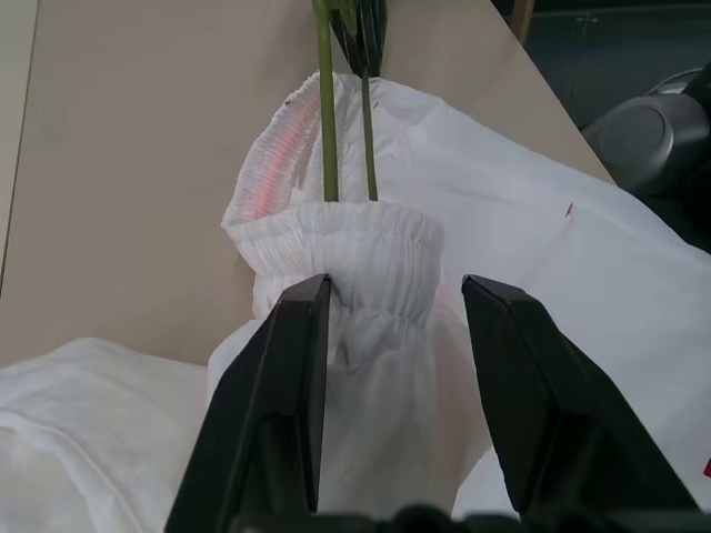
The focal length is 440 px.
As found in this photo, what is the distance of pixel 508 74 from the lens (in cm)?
28.9

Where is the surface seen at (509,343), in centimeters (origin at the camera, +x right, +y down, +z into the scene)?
(2.8, 1.4, 7.6)

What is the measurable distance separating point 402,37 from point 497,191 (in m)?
0.151

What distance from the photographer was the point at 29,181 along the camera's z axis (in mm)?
318

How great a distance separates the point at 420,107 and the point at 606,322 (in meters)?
0.165

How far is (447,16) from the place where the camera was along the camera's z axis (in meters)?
0.322

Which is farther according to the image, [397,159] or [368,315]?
[397,159]

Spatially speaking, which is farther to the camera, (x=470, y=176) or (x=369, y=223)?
(x=470, y=176)

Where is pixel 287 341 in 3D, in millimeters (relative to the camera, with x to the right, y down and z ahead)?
(-11, 12, 70)

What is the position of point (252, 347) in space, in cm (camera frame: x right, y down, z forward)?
(-1.6, 1.3, 7.1)

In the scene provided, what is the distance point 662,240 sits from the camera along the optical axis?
0.733 ft

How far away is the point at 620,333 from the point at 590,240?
0.051 m

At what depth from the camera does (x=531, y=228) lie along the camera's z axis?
0.236 m

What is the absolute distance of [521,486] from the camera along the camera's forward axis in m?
0.071

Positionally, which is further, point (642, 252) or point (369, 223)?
point (642, 252)

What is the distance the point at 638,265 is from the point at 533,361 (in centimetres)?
19.4

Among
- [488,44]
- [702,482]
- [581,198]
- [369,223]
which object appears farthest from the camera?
[488,44]

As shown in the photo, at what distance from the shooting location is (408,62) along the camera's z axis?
1.003ft

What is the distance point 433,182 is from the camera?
0.841 ft

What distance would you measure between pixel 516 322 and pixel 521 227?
7.01 inches

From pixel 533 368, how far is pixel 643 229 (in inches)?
8.11

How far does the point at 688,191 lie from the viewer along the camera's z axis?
0.366 metres

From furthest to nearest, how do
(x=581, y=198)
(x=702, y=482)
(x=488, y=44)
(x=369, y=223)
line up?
(x=488, y=44) > (x=581, y=198) > (x=702, y=482) > (x=369, y=223)
